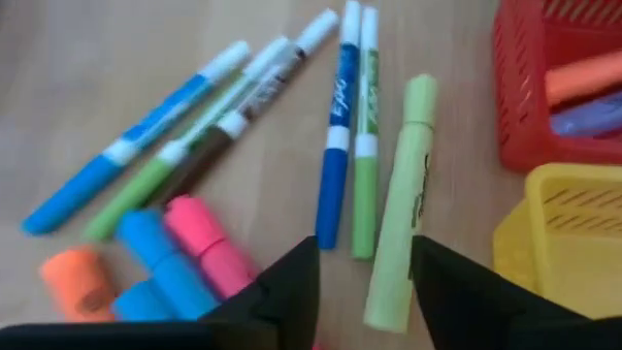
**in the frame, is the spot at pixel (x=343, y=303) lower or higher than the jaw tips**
Lower.

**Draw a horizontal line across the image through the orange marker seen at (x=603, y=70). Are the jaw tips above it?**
No.

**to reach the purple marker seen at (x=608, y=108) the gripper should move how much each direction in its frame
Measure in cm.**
Right 12.3 cm / up 3.7 cm / forward 6.7 cm.

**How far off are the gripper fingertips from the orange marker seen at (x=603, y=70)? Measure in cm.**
Roughly 15.4 cm.

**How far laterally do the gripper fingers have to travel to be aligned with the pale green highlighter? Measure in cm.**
Right 2.0 cm.

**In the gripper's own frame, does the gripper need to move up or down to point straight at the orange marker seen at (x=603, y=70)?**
Up.

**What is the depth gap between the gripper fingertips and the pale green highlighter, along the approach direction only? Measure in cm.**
Roughly 3.9 cm.

